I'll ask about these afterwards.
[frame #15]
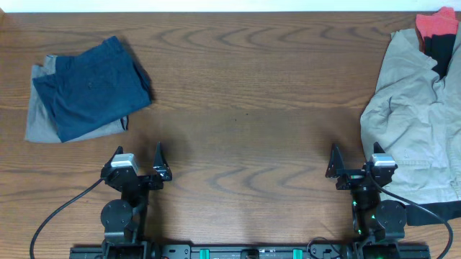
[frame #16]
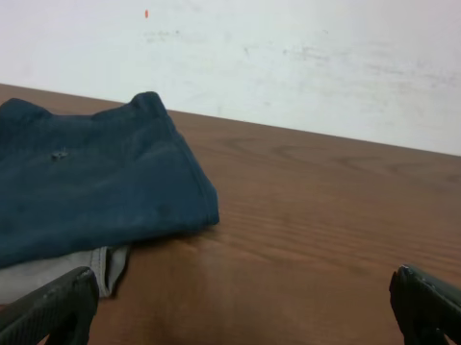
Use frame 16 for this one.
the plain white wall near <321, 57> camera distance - 0.542m
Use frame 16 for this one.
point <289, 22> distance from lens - 0.521m
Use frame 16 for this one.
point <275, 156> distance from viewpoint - 0.513m
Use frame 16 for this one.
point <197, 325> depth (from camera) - 0.254m
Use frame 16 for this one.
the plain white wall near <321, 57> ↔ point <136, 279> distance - 0.465m
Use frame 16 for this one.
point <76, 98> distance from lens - 0.628m
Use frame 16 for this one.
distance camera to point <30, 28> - 0.582m
